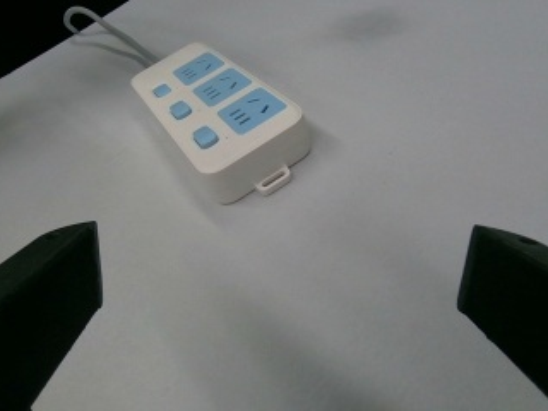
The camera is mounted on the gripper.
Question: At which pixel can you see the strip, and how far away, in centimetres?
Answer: (221, 110), 23 centimetres

